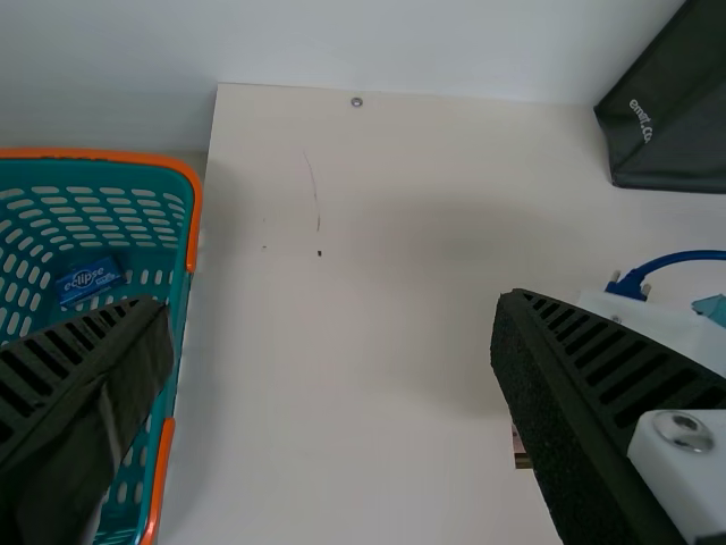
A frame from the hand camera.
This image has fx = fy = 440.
Prompt: Swinging the camera left or right: which one points it more away from the small blue box at (96,277)?
Response: right

Prompt: For a person standing where the camera is and facing the same way, which hand, left or right, is nearer to the small blue box at (96,277)?
Response: left

